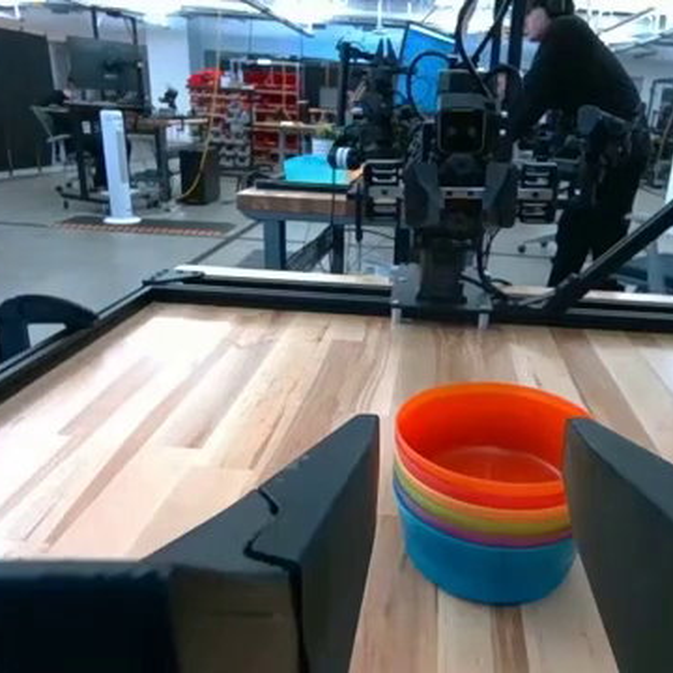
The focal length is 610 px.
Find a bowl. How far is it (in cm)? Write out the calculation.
Position in the image: (494, 576)
Opposite edges: (405, 542), (562, 580)
Span in pixels = √((562 - 405)² + (580 - 542)²) = 162 px
Real span ≈ 8.6 cm
Distance from the camera = focal length · real span / span in pixels = 610 · 8.6 / 162 = 32.4 cm
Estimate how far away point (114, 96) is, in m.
4.893
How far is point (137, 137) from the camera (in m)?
5.225
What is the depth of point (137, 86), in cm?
490.6
